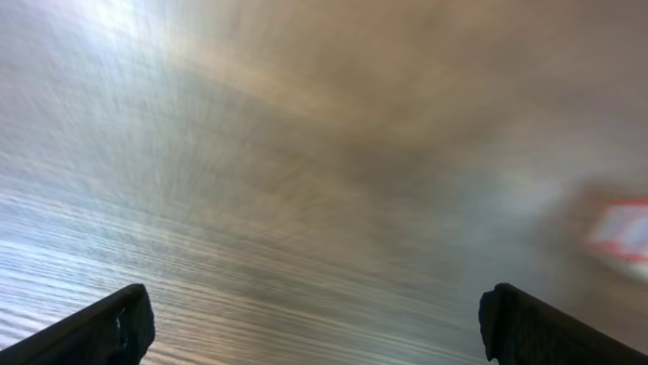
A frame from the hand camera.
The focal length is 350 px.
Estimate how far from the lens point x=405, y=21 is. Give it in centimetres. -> 14.6 centimeters
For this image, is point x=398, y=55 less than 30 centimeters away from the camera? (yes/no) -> Yes
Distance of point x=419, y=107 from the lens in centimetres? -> 15.5 centimeters
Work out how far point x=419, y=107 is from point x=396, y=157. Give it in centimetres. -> 2.4 centimeters
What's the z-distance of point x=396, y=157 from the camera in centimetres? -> 15.8 centimeters
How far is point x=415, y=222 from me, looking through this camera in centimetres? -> 16.6 centimeters
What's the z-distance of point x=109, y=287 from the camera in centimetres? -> 15.5 centimeters
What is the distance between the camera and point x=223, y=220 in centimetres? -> 15.5 centimeters
